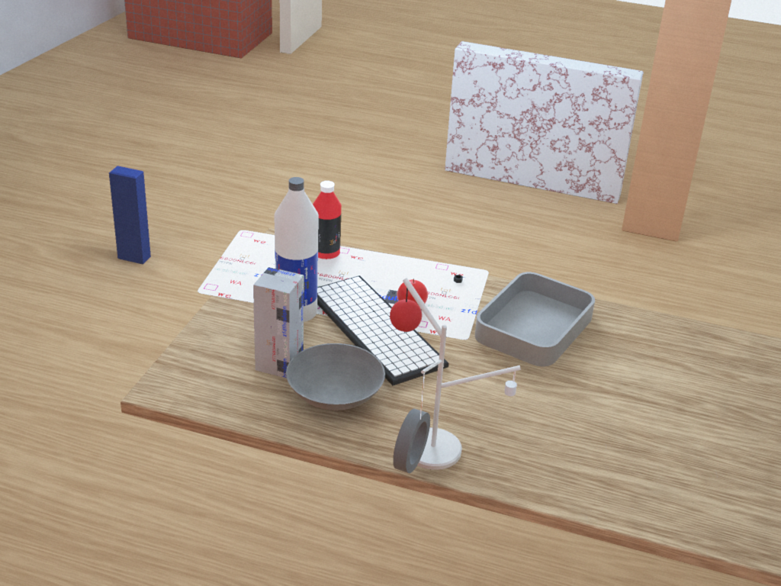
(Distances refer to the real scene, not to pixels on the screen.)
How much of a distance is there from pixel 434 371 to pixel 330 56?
360.2cm

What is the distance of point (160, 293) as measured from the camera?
3702mm

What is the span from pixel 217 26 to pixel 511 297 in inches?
134.68

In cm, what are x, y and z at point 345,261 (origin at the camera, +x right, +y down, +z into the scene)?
(-10.1, -7.2, 251.5)

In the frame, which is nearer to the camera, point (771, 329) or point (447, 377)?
point (447, 377)

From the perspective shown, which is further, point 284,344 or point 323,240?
point 323,240

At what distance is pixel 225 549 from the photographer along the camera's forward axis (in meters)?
2.77

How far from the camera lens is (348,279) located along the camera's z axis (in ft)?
7.94

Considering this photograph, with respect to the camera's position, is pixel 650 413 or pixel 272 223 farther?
pixel 272 223

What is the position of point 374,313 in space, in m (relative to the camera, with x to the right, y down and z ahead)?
(-0.033, 0.042, 2.319)

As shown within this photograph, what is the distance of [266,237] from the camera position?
2.58m

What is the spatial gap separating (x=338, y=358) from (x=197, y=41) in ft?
12.00

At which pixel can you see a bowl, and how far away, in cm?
(335, 375), 215.7 cm

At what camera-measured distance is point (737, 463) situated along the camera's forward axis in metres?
2.01

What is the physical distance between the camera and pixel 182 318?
11.772 ft

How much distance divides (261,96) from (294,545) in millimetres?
2762

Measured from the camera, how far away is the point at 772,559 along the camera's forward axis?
1816mm

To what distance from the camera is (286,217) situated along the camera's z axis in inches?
85.77
